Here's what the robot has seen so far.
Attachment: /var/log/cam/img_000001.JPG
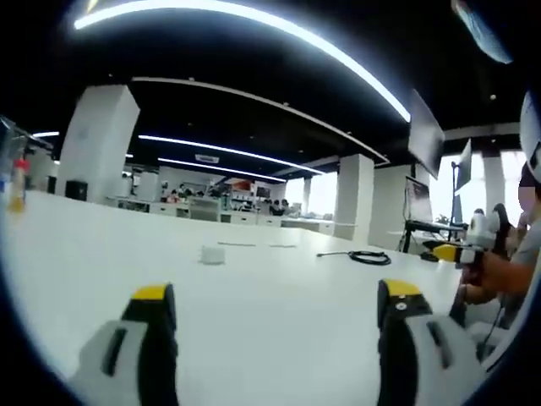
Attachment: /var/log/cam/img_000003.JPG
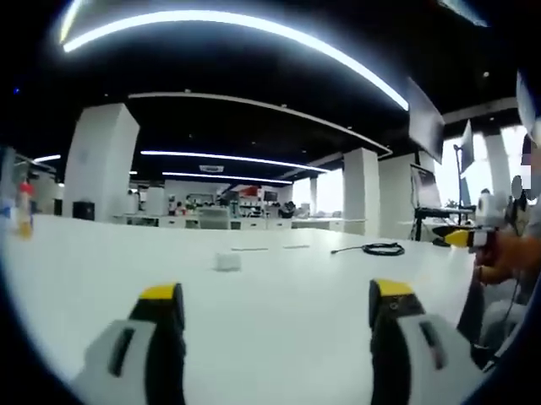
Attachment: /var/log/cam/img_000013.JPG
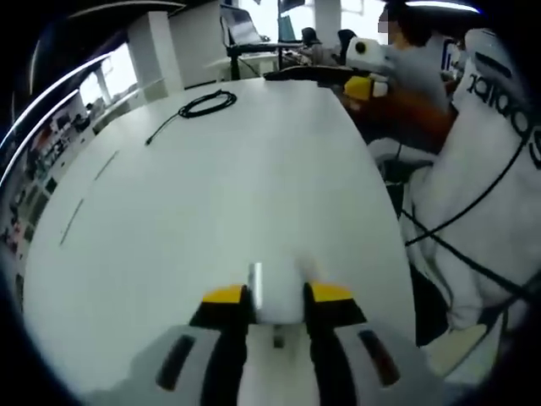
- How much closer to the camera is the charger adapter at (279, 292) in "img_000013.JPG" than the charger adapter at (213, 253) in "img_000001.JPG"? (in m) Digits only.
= 0.259
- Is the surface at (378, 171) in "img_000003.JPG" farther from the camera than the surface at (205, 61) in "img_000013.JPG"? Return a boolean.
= true
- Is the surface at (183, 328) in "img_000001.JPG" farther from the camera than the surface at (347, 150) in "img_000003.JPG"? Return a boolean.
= false
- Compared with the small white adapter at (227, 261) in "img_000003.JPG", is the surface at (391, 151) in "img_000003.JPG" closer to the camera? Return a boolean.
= false
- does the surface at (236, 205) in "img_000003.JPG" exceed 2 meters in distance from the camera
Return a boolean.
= true
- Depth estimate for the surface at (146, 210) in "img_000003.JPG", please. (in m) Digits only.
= 2.098
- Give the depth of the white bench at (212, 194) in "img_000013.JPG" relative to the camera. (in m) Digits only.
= 0.195
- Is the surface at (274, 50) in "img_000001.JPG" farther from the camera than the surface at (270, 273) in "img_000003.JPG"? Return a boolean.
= true
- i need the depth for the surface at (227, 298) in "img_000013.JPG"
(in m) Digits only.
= 0.088
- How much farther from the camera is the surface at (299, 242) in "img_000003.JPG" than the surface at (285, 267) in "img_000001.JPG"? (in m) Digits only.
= 0.357
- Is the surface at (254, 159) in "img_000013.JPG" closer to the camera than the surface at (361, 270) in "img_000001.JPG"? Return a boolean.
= true
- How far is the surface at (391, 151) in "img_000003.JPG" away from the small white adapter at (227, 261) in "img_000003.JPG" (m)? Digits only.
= 5.455
